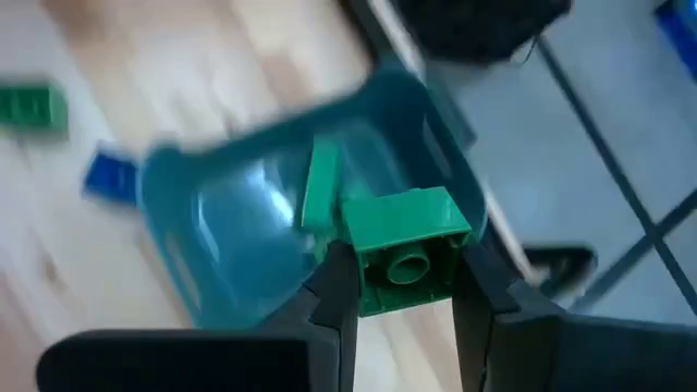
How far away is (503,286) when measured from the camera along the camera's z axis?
7.3 cm

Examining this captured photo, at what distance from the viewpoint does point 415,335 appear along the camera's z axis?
0.938 ft

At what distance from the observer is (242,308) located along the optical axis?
0.246 meters

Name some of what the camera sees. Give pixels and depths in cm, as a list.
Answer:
- green block (406, 249): 9.7 cm

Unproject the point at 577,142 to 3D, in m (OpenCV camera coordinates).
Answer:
(1.008, -0.248, 1.566)

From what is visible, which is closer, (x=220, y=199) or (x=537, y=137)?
(x=220, y=199)

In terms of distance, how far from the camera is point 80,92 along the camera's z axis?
25.2cm

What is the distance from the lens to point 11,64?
24.3cm

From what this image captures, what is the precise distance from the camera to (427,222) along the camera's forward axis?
0.097 metres

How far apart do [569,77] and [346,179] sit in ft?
5.777

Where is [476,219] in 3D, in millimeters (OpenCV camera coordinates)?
(85, 15, 242)

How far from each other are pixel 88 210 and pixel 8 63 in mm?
117

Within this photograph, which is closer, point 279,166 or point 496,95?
point 279,166

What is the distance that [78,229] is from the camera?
0.778ft

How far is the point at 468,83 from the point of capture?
1.456 m

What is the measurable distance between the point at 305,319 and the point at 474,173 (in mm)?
209

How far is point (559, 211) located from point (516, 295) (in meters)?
1.635

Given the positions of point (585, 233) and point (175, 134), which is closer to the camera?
point (175, 134)
